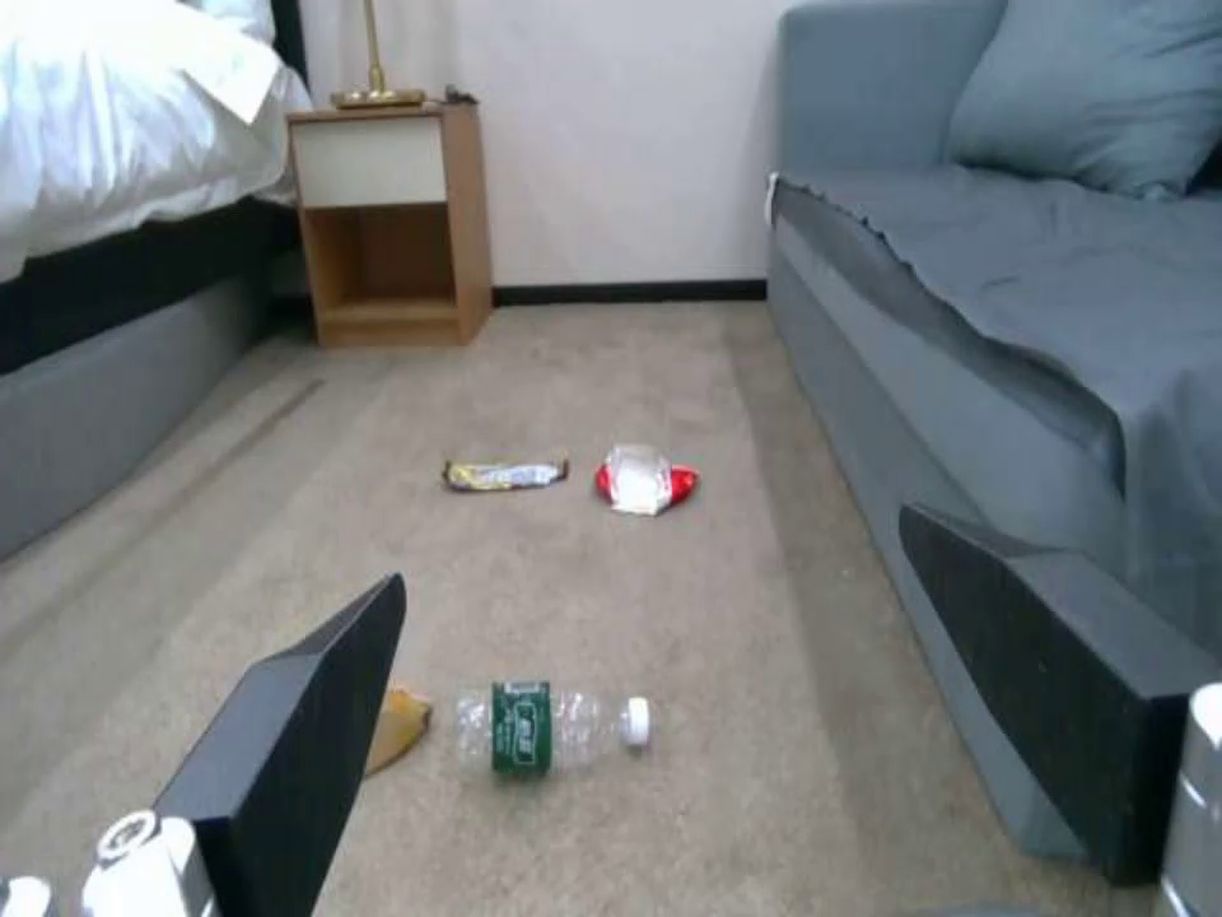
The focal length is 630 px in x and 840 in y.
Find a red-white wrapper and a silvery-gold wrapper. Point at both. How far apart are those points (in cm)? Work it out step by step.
Red-white wrapper: at (644, 479), depth ≈ 93.9 cm
Silvery-gold wrapper: at (504, 475), depth ≈ 101.8 cm
Gap in the image plane ≈ 22.3 cm
Depth gap = 101.8 - 93.9 = 7.9 cm
Straight-line distance = sqrt(gap in the image plane^2 + depth gap^2) = sqrt(22.3^2 + 7.9^2) = 23.7 cm
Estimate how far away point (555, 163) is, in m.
1.750
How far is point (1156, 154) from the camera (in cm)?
89.9
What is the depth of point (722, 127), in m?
1.690
